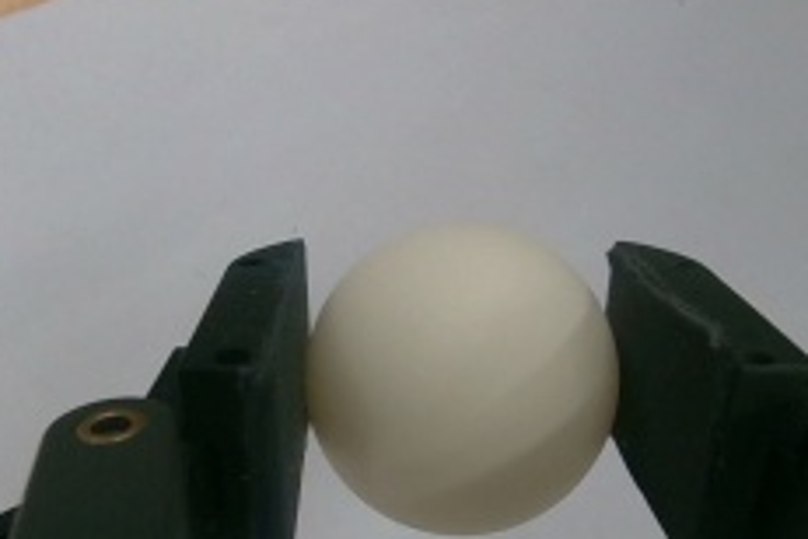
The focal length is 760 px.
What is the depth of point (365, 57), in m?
0.303
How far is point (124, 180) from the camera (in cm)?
25.1
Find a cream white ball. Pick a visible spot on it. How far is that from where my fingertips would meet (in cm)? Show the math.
Where the fingertips would meet: pixel (441, 337), depth: about 10.8 cm
Cream white ball: pixel (463, 372), depth: about 9.7 cm
Forward = object depth - fingertip depth = 9.7 - 10.8 = -1.1 cm
Right of the fingertips: about 0.2 cm
Down from the fingertips: about 0.5 cm
Straight-line distance = sqrt(forward^2 + right^2 + down^2) = sqrt((-1.1)^2 + 0.2^2 + 0.5^2) = 1.2 cm
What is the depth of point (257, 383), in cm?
8.1
